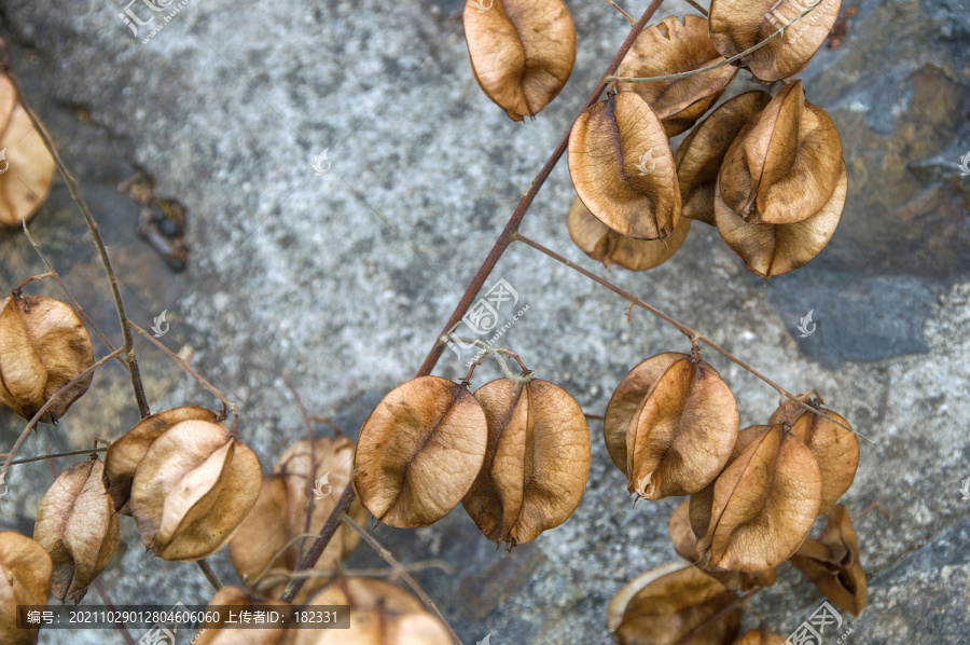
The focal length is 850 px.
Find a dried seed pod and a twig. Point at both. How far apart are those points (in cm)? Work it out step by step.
Dried seed pod: pixel (528, 461), depth ≈ 21.5 cm
Twig: pixel (675, 324), depth ≈ 21.3 cm
Offset across the image ≈ 5.0 cm
Depth offset = 21.5 - 21.3 = 0.2 cm
Total distance = √(offset across the image² + depth offset²) = √(5.0² + 0.2²) = 5.0 cm
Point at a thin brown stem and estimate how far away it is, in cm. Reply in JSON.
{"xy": [101, 252], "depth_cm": 20.1}
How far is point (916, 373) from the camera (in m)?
0.298
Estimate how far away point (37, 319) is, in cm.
24.3
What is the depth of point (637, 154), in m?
0.209
